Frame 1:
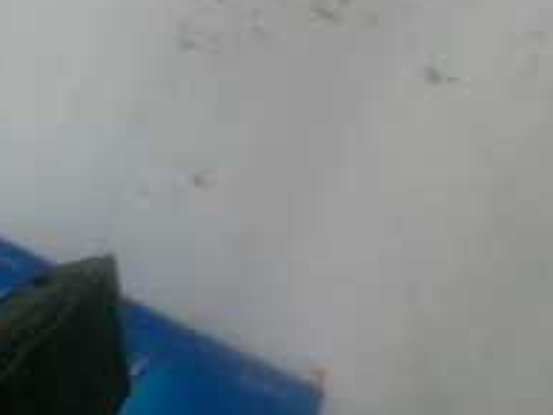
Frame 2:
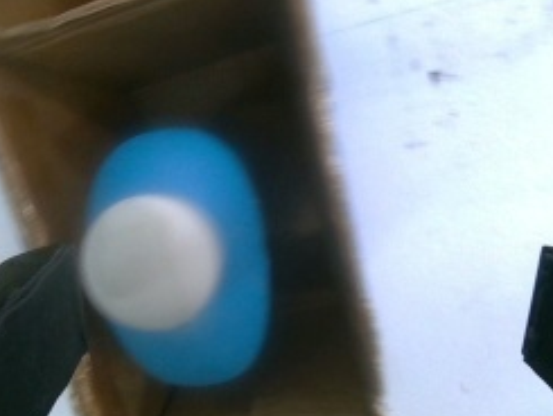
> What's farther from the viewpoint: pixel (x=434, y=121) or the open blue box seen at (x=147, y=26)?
pixel (x=434, y=121)
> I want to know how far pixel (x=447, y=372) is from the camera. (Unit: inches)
12.4
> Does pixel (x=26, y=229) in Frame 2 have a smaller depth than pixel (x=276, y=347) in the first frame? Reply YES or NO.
YES
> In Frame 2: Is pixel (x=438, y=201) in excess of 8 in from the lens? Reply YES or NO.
YES
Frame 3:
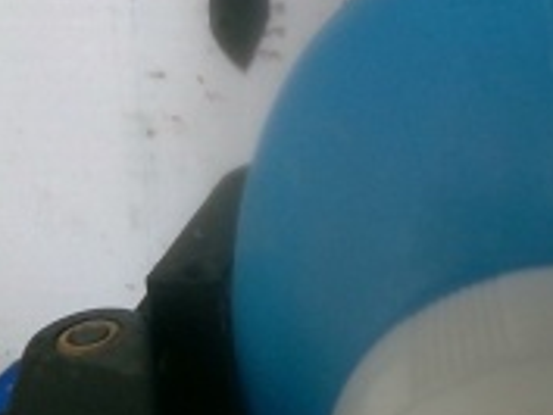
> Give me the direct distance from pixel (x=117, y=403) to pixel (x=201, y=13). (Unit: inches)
11.7
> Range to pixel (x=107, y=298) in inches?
16.6
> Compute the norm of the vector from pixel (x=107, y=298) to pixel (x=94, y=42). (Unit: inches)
5.8
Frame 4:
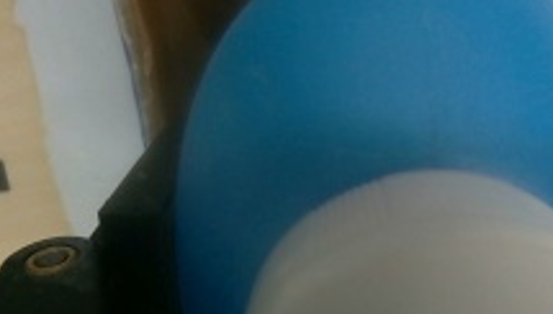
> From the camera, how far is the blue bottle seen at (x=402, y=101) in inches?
3.1
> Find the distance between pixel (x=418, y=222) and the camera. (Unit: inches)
2.6
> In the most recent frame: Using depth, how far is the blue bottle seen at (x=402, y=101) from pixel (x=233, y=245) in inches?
1.3
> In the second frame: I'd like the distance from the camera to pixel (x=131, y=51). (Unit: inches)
7.7
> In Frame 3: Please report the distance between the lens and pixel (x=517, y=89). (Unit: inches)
2.7
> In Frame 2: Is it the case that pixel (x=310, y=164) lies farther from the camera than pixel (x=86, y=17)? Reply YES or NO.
YES
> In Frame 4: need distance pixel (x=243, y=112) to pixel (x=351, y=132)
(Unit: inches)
0.7
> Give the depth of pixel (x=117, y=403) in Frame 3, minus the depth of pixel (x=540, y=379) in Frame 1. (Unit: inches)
-11.2
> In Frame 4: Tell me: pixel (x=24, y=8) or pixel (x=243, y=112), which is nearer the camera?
pixel (x=243, y=112)
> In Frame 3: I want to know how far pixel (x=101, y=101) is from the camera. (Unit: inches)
14.7
